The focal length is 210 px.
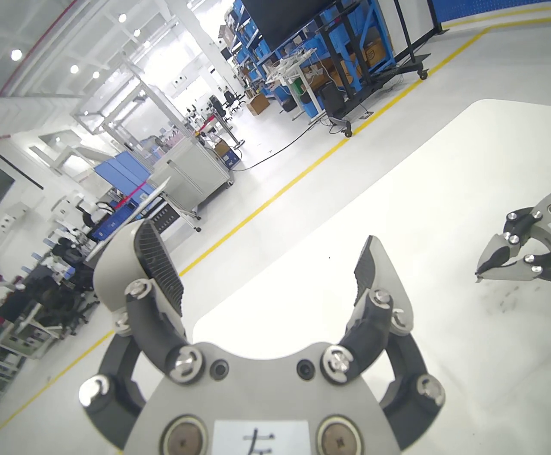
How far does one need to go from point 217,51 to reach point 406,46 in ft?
16.30

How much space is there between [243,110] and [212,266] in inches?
256.67

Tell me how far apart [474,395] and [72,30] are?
6339 mm

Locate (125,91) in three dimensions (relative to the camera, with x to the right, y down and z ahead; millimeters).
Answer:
(-2135, -2029, 2918)

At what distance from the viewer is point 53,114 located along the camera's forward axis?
4.58 m

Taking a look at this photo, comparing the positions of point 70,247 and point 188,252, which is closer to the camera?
point 188,252

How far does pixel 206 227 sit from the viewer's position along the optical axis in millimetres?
2722

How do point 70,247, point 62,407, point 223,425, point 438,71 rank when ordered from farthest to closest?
point 70,247, point 62,407, point 438,71, point 223,425

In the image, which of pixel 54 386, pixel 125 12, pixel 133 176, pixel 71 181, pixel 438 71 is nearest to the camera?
pixel 438 71

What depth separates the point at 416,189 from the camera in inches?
17.05

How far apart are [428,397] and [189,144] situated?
3244 mm

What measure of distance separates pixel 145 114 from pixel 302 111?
239.3 cm

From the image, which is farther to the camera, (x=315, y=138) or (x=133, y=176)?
(x=133, y=176)

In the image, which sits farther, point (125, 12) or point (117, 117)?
point (125, 12)

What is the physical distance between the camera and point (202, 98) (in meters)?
6.21

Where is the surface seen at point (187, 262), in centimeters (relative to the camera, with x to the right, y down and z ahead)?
(-94.4, 40.8, 240.1)

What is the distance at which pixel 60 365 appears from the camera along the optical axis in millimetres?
2692

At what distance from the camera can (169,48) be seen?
5.45 metres

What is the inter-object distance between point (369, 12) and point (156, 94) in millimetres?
2724

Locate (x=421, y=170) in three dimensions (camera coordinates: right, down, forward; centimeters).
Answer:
(35.0, -12.9, 45.7)

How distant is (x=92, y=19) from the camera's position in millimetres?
3483

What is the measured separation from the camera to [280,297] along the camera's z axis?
0.47m

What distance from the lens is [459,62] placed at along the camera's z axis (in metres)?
1.74
